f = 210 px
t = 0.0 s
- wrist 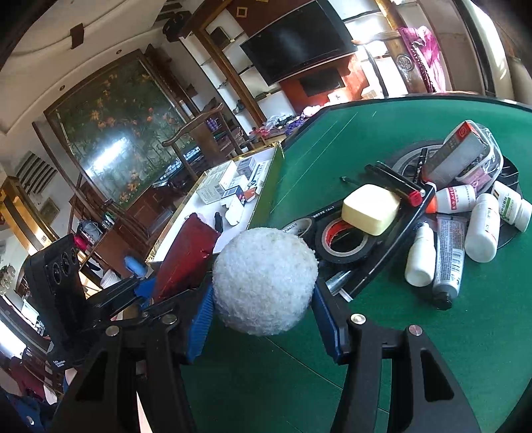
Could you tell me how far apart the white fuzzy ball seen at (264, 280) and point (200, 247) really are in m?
~0.08 m

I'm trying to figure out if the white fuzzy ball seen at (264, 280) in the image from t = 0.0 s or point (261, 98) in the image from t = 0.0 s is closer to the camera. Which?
The white fuzzy ball seen at (264, 280) in the image from t = 0.0 s

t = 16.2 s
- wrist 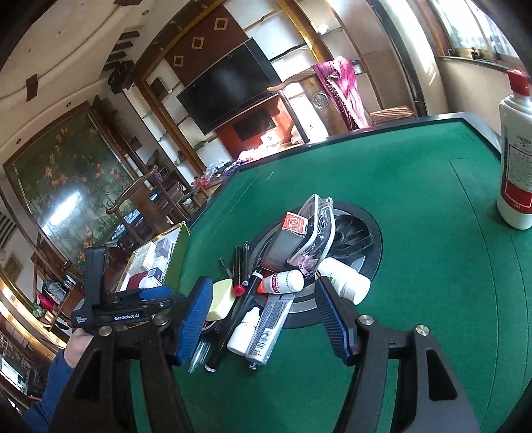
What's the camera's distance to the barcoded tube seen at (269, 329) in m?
~0.21 m

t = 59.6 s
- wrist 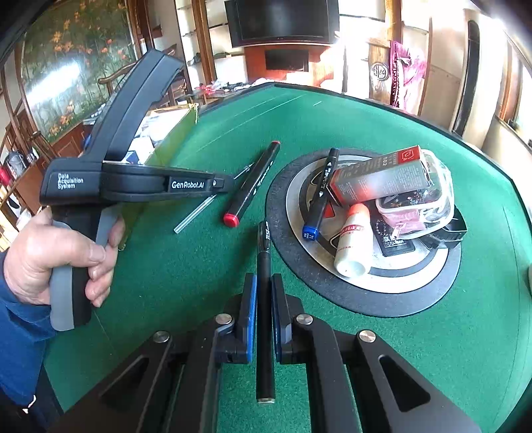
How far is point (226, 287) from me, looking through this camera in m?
~0.15 m

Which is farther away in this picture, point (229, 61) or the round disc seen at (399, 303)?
Point (229, 61)

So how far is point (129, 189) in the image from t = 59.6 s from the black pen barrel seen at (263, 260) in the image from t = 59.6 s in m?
~0.10 m

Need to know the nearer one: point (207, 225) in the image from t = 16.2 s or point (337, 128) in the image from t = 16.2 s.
Point (207, 225) in the image from t = 16.2 s

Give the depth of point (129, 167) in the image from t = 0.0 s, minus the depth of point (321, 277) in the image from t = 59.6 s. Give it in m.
2.28 m

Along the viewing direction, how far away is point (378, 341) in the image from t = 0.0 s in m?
~0.06 m

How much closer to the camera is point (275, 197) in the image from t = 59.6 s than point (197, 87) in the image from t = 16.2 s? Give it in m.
1.74 m

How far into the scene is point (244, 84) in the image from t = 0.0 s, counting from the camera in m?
~2.38 m

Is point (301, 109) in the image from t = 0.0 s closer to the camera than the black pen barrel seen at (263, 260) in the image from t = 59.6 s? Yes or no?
No

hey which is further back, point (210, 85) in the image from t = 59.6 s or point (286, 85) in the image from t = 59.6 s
Point (210, 85) in the image from t = 59.6 s

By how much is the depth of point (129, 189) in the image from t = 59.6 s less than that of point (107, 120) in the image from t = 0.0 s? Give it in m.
1.94 m

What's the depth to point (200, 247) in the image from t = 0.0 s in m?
~0.15 m

